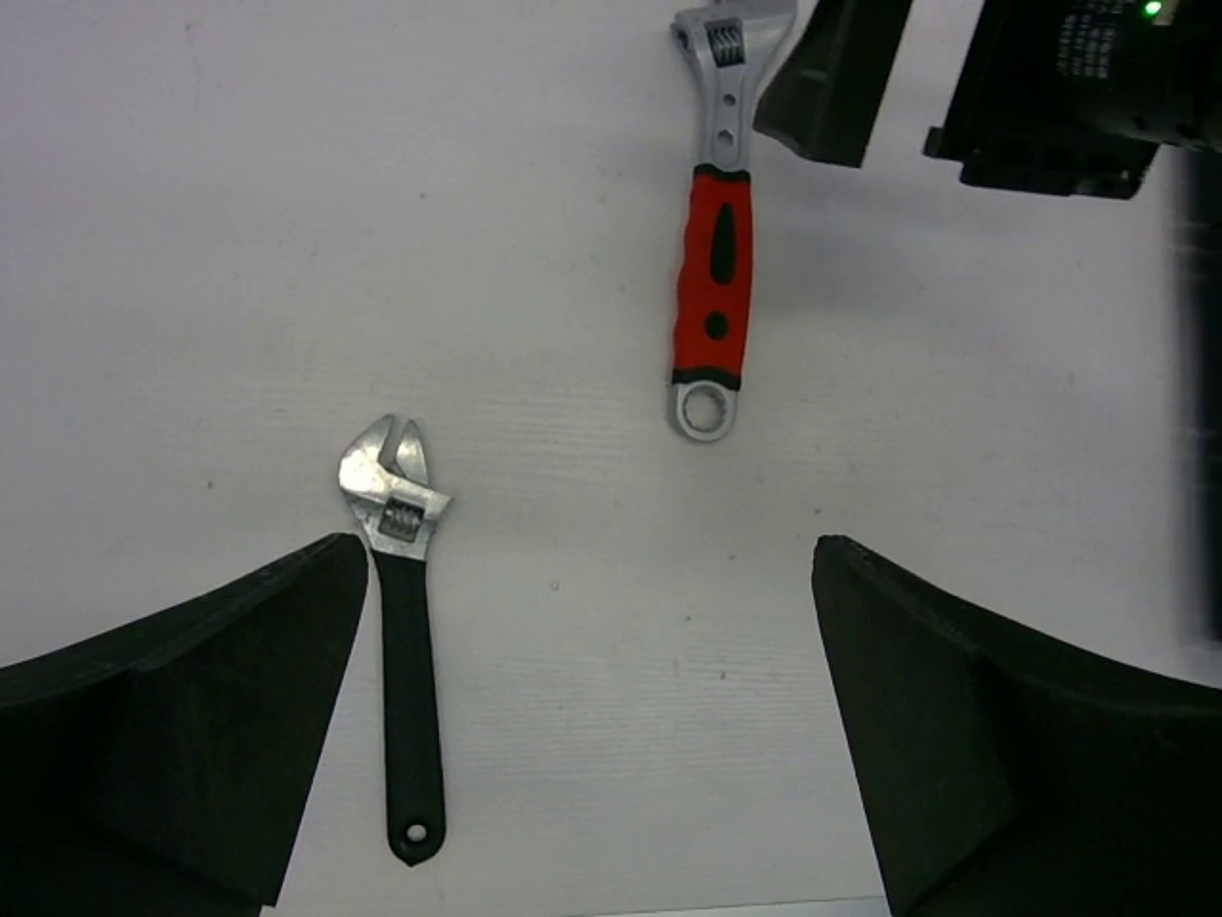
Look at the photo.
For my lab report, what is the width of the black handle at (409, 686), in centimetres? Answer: Just about 2.1 centimetres.
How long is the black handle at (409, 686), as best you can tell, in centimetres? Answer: Approximately 12.8 centimetres.
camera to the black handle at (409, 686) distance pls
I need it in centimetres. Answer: Its depth is about 31.6 centimetres.
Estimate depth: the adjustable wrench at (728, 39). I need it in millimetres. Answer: The adjustable wrench at (728, 39) sits about 364 millimetres away.
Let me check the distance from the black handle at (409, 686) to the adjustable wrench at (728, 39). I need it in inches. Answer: It's about 13.4 inches.
